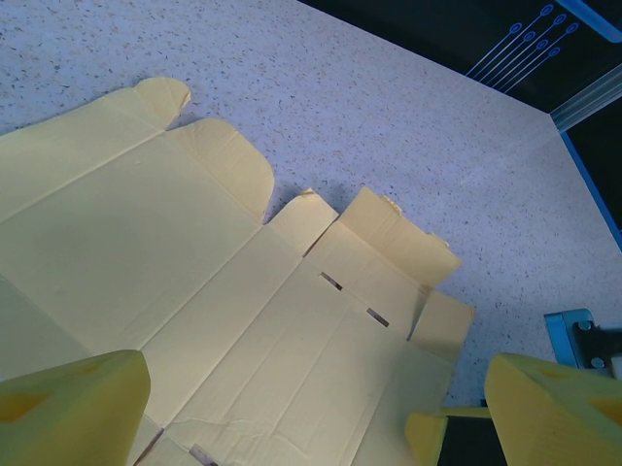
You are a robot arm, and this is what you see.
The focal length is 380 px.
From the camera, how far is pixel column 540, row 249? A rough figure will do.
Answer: roughly 49 centimeters
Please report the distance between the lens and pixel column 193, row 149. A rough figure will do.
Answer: roughly 29 centimeters
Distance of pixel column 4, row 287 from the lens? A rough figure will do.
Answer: roughly 19 centimeters
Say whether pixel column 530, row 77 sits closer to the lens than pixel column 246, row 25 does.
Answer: no
